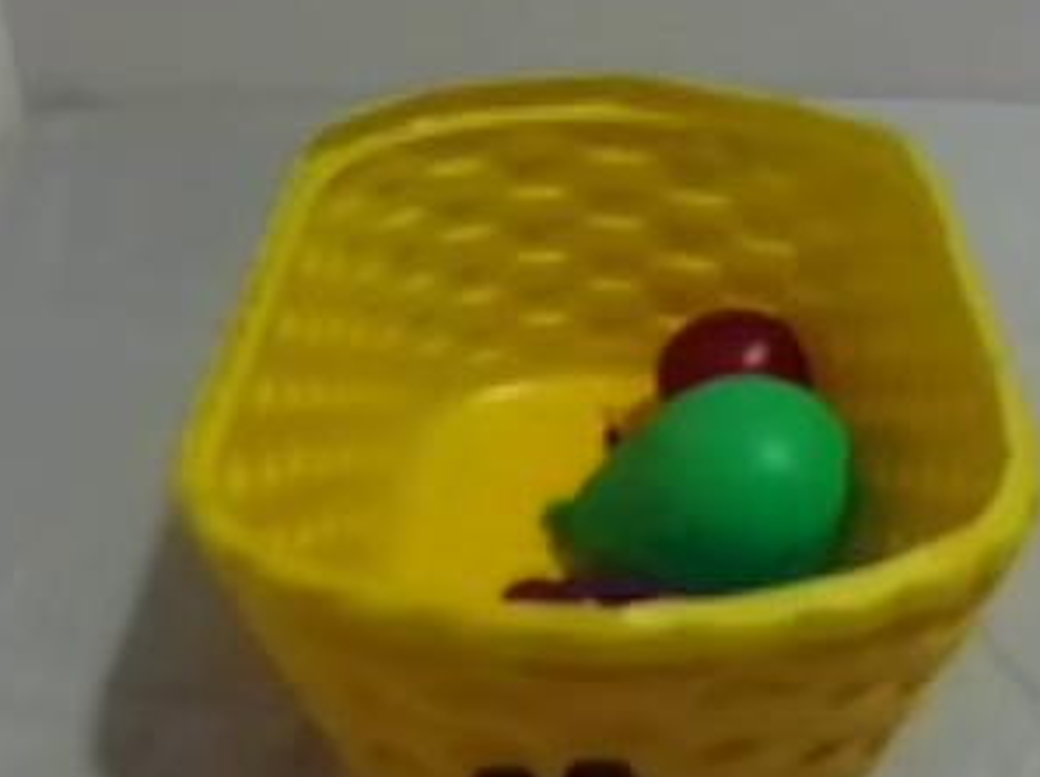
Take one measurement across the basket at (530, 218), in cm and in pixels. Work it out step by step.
Actual size: about 17.7 cm
Edge pixels: (192, 421), (1035, 508)
Apparent size = sqrt((1035 - 192)^2 + (508 - 421)^2) = 847 px
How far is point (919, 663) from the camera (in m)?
0.271
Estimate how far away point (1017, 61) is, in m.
0.627
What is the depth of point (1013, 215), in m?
0.544
